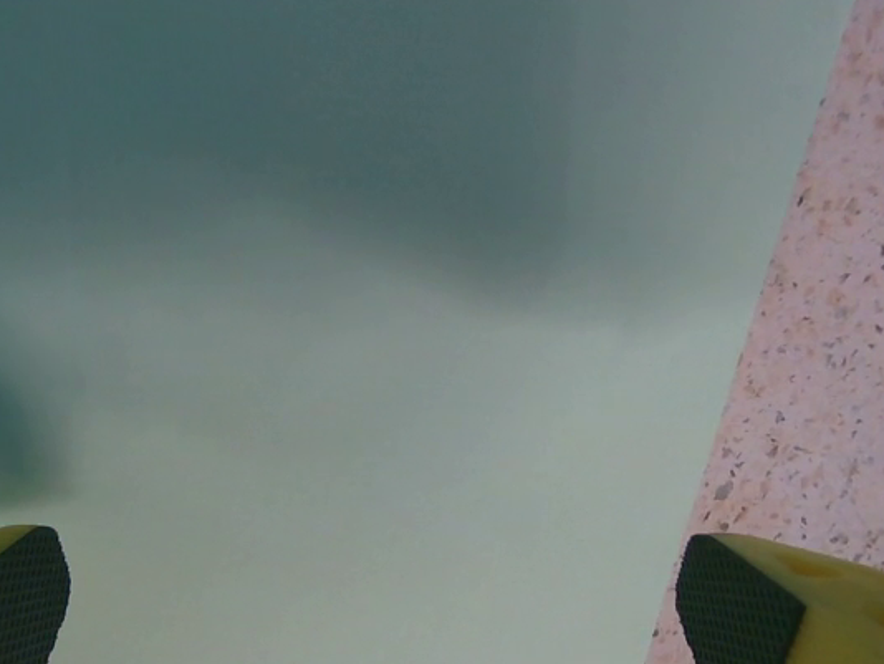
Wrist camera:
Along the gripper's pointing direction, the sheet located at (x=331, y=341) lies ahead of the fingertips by 1.1 in.
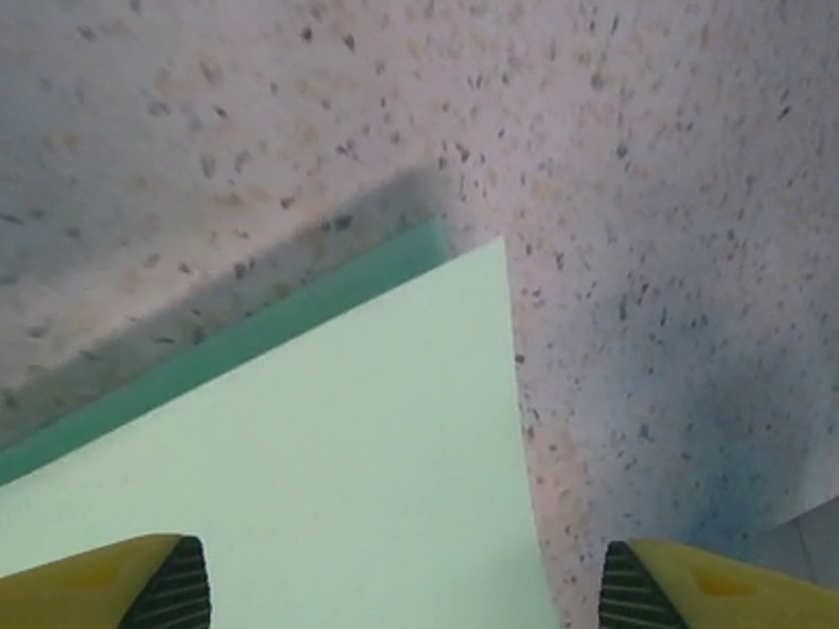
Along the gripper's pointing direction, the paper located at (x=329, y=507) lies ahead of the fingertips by 1.8 in.
